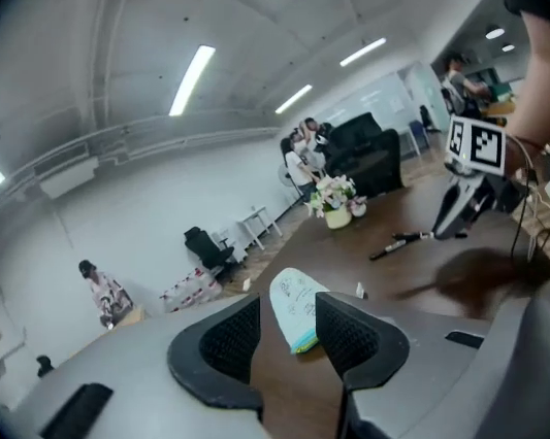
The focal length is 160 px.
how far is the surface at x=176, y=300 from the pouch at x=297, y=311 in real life 9.5 feet
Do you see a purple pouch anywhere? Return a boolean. false
